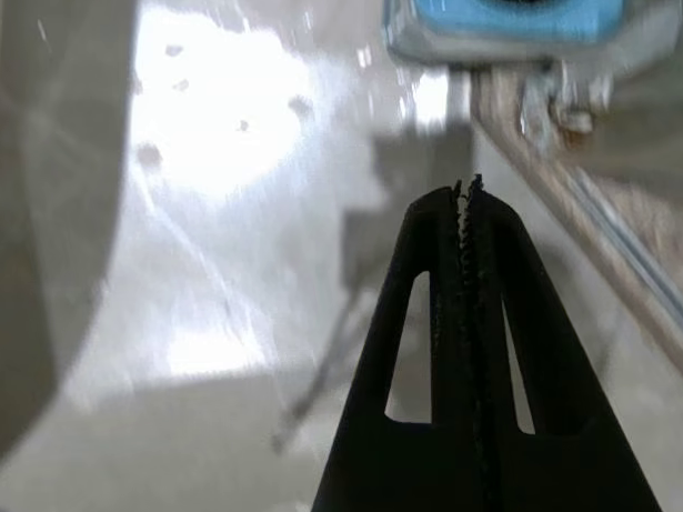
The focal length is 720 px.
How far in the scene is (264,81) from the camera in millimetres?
493

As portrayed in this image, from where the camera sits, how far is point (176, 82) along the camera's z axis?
489mm

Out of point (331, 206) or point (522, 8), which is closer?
point (522, 8)

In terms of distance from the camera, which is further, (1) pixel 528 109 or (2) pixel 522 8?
(1) pixel 528 109

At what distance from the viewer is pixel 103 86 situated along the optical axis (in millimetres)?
487

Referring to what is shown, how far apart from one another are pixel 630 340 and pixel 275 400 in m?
0.275

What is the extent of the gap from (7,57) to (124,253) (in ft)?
0.489

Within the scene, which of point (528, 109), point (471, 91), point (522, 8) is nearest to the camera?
point (522, 8)

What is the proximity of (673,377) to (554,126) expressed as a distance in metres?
0.240

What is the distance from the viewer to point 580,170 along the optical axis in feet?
1.523

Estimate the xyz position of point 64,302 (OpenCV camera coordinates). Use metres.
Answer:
(-0.192, 0.032, 0.510)

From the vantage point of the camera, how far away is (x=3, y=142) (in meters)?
0.489

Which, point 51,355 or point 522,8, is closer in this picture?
point 522,8

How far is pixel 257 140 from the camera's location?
1.638 ft

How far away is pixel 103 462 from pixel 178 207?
0.195 meters

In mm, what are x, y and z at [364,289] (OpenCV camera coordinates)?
(18, 24, 522)

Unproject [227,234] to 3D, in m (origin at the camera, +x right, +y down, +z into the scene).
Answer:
(-0.080, -0.015, 0.509)

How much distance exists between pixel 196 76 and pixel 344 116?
0.104 metres

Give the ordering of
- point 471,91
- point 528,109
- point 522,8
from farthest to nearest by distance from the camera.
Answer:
point 471,91 → point 528,109 → point 522,8

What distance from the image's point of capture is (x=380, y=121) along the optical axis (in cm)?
50.4

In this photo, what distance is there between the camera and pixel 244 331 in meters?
0.521

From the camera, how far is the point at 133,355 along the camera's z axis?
51.9cm

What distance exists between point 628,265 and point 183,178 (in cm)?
31.6
